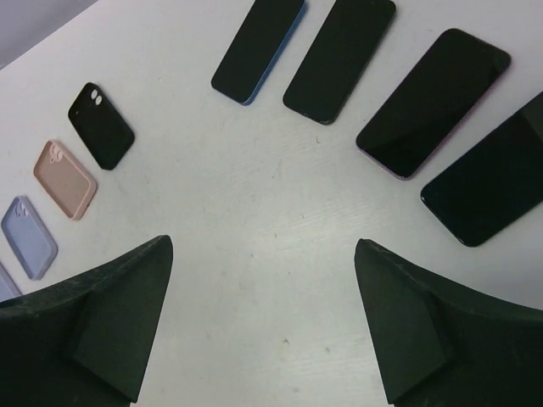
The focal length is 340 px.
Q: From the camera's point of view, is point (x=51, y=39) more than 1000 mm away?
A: no
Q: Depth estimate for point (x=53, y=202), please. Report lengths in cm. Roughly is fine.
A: approximately 55 cm
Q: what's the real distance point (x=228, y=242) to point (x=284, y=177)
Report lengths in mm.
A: approximately 105 mm
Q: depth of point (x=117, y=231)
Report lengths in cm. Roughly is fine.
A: approximately 49 cm
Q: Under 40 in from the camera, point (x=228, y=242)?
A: yes
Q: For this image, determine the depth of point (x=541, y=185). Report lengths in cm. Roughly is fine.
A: approximately 28 cm
